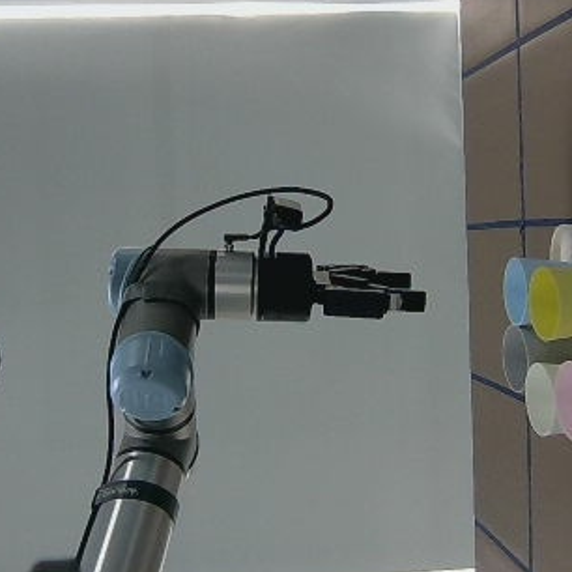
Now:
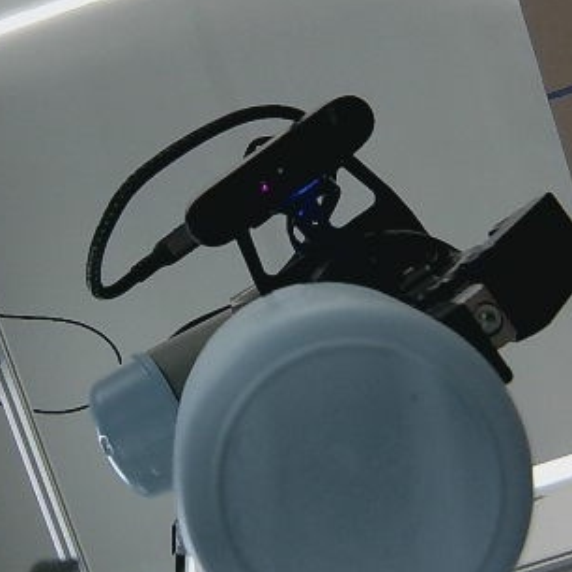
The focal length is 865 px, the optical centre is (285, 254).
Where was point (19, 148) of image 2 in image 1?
out of view
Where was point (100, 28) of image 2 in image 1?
[63, 44]
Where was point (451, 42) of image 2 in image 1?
[387, 156]
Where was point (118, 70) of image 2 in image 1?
[69, 88]
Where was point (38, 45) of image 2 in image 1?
out of view
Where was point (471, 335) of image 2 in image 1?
moved
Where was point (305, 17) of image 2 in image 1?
[261, 94]
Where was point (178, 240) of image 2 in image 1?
moved
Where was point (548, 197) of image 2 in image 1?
moved
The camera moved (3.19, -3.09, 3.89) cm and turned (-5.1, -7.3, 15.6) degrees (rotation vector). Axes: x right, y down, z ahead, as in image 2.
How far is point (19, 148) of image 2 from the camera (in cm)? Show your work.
Match in image 1: out of view, so can't triangulate
Estimated depth ≈ 253.4 cm
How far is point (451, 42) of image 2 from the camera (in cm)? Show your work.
Match in image 1: (387, 156)
Lens distortion: small
Corrected for the turn = (387, 156) rotated by (5.1, 7.3, -15.6) degrees = (460, 35)
Parallax in x = 460 - 451 = 9 px, too small to triangulate
Estimated depth ≈ 246.0 cm
